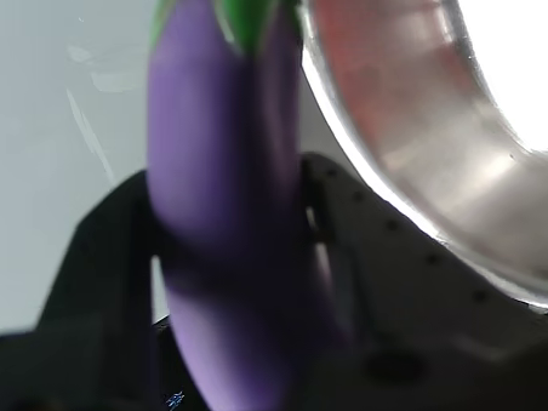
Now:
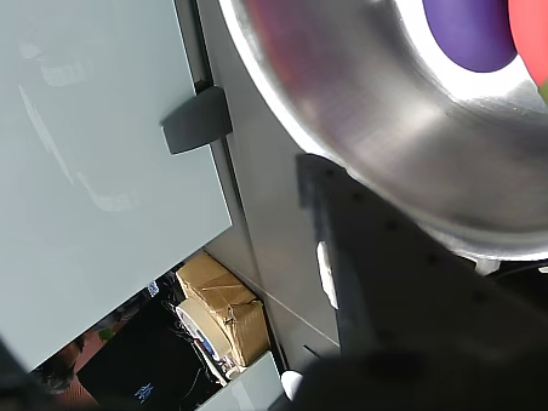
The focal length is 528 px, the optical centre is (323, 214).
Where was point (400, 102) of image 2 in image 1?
[467, 143]
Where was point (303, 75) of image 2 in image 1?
[374, 112]
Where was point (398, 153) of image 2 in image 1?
[464, 195]
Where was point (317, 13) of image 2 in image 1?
[389, 49]
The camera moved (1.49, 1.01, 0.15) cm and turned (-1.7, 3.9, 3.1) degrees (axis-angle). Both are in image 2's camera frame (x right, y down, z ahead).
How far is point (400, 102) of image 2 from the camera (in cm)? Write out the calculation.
Match in image 1: (467, 143)
Lens distortion: too large to triangulate
Depth by eye ≈ 27.7 cm
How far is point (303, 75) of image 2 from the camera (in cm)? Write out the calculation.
Match in image 1: (374, 112)
Lens distortion: small
Corrected for the turn = (374, 112) rotated by (1.7, -3.9, -3.1) degrees = (332, 94)
Shift in x = 332 − 303 = 29 px
Pixels from centre = 332 − 323 = 9 px
Depth = (focal length × move right − pixels from centre × move ahead) / shift = (528 × 1.49 − 9 × 0.15) / 29 = (786.72 − 1.35) / 29 = 785.37 / 29 = 27.1 cm
